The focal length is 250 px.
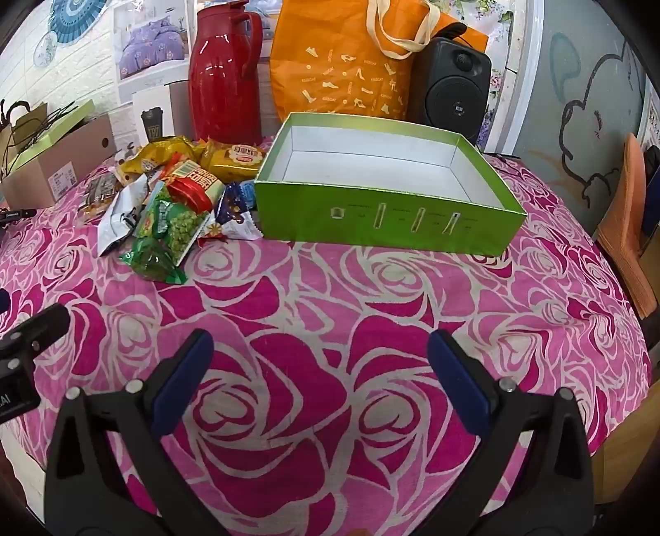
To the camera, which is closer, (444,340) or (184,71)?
(444,340)

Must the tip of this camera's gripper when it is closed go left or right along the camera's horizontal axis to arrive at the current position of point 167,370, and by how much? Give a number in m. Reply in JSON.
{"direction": "left", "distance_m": 0.053}

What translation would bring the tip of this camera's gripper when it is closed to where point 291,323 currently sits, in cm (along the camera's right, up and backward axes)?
(-2.1, -1.1, -5.4)

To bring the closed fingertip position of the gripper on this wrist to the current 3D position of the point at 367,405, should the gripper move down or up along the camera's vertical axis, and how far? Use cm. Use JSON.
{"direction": "down", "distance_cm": 5.6}

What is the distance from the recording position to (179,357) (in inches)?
3.03

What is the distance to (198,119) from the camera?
368 mm

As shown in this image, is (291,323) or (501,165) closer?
(291,323)

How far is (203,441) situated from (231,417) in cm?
2.6

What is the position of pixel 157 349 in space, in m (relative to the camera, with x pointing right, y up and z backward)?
(-0.120, -0.067, -0.153)

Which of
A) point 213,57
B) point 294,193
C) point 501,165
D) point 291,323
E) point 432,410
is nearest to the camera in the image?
point 432,410

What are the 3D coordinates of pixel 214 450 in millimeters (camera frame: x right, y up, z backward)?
(-64, -117, -112)

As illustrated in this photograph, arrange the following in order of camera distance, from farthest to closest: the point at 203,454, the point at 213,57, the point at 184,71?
the point at 184,71
the point at 213,57
the point at 203,454

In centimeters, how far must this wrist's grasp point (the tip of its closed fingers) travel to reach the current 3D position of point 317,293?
7.7

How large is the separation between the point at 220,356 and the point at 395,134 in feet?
1.238

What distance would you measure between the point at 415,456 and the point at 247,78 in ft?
1.675

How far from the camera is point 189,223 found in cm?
21.0

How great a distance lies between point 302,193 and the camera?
20.7 centimetres

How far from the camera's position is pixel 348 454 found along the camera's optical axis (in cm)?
11.7

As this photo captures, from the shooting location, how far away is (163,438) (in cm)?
11.0

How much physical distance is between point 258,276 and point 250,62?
1.122ft

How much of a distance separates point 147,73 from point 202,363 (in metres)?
0.625

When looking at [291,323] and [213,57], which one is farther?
[213,57]

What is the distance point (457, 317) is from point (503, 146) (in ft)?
1.808

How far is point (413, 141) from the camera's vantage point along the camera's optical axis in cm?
35.7

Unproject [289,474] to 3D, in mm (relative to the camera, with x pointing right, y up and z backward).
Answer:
(-17, -125, -107)

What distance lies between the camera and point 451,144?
347 mm

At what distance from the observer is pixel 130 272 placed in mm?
205
